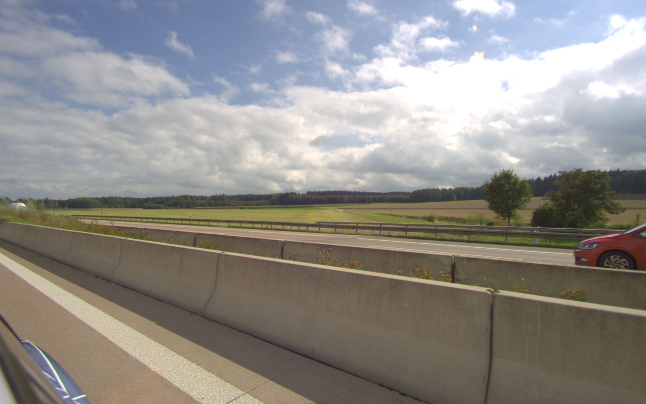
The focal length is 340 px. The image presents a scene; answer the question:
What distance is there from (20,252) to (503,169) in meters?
45.5

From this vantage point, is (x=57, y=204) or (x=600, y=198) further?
(x=600, y=198)

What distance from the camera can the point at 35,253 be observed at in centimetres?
1104

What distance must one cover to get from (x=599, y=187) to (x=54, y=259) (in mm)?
39957

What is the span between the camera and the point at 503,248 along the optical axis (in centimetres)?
1540

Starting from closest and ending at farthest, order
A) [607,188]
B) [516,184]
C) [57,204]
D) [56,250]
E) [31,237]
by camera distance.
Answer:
1. [56,250]
2. [31,237]
3. [57,204]
4. [607,188]
5. [516,184]

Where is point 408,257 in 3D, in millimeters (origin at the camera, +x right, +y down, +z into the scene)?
(3086, 1879, 11455)

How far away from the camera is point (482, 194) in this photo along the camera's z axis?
43585 millimetres

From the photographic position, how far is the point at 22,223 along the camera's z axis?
14943mm

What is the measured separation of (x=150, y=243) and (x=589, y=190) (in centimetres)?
3812

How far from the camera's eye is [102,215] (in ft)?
207

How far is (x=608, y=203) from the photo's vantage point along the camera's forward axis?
31.6 meters

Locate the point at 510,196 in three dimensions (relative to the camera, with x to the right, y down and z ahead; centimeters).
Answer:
(2299, -51, 4010)

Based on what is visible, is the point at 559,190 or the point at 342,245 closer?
the point at 342,245

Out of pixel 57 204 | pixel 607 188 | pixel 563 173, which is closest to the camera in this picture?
pixel 57 204

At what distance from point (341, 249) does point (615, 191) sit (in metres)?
32.5

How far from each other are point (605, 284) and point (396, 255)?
25.8ft

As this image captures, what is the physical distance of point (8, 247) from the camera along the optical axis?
12.9 metres

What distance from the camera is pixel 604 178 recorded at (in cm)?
3205

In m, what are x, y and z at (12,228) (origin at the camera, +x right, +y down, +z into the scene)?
(-13.88, 1.24, 15.24)

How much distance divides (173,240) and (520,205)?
43.3m

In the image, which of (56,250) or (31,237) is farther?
(31,237)

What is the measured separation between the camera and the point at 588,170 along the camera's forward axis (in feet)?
104
